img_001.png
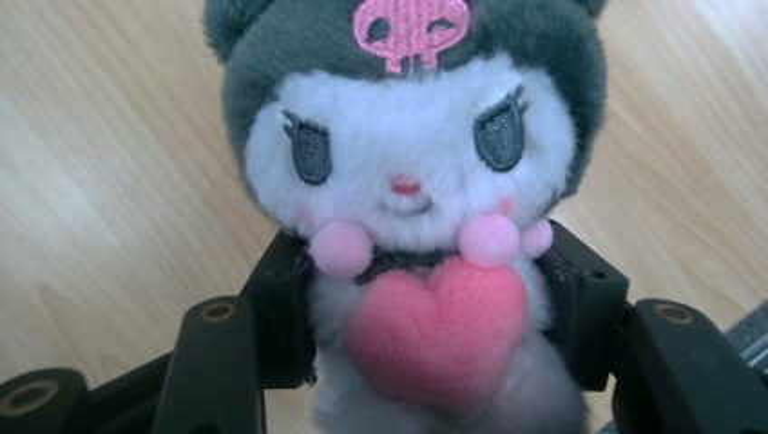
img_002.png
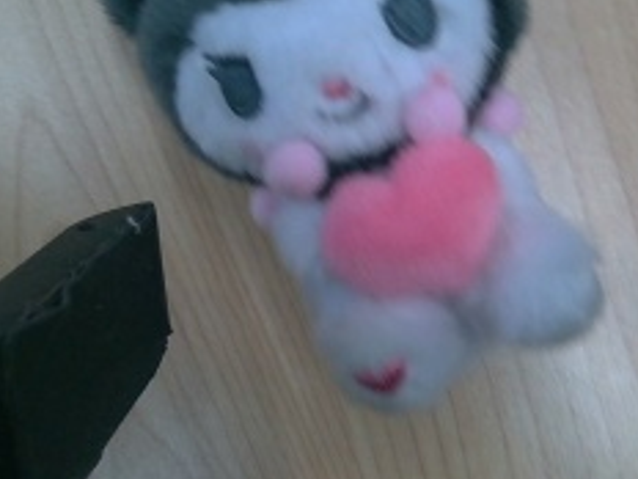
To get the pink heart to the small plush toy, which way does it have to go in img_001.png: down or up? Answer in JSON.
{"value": "up"}

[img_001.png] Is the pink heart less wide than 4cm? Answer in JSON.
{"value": true}

